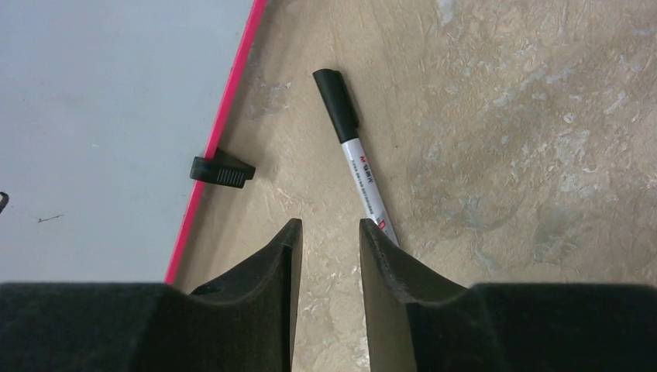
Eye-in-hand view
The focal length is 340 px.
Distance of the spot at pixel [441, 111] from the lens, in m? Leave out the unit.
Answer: 0.171
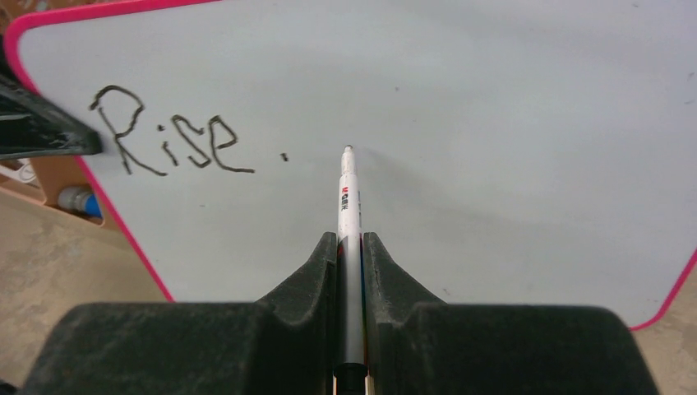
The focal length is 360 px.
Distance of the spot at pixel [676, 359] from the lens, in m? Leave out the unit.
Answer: 0.330
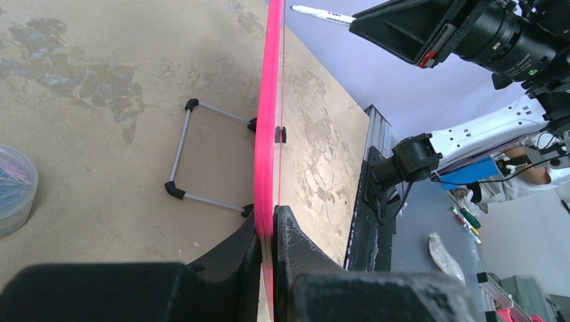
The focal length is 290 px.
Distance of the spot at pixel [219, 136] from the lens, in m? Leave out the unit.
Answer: 0.423
